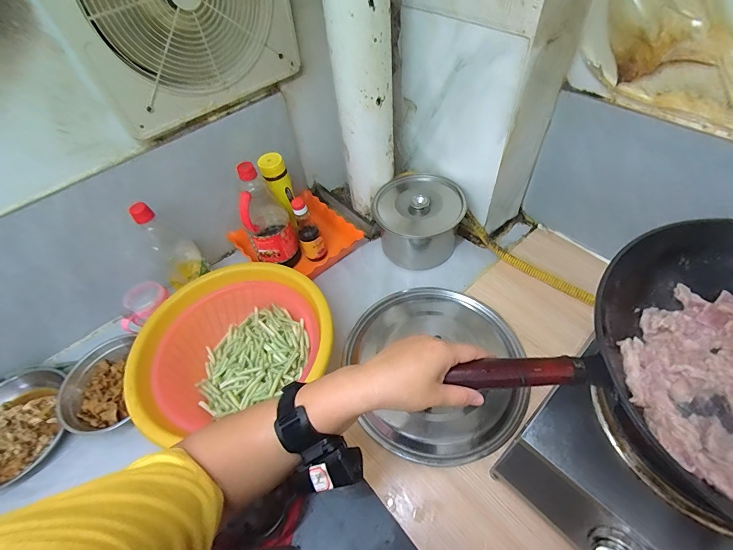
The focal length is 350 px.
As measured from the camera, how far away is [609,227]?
0.703 m

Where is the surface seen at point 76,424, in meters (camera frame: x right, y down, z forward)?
(-0.543, 0.280, 0.661)

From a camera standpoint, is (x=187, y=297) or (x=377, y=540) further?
(x=377, y=540)

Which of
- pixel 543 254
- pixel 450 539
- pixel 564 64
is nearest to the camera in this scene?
pixel 450 539

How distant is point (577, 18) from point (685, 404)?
0.570 m

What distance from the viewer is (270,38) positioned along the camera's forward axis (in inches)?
27.02

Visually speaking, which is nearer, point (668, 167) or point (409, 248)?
point (668, 167)

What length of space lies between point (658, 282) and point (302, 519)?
1342 mm

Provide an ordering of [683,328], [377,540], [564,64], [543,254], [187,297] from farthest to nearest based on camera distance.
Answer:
1. [377,540]
2. [543,254]
3. [187,297]
4. [564,64]
5. [683,328]

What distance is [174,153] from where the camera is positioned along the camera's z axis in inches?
28.23

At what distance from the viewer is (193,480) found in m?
0.310

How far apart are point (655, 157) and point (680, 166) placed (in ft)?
0.127

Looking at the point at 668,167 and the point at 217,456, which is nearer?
the point at 217,456

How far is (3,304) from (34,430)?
259 mm

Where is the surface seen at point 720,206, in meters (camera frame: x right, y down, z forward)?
(0.565, -0.110, 0.564)

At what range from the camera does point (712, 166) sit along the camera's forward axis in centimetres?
56.0

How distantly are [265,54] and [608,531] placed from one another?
36.82 inches

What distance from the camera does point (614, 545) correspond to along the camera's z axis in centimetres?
41.2

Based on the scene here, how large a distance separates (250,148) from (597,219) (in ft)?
2.539

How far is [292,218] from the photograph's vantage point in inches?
30.74

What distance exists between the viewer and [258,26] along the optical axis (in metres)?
0.664

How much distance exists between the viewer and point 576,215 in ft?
2.472

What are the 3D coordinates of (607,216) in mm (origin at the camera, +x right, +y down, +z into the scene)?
(477, -116, 699)
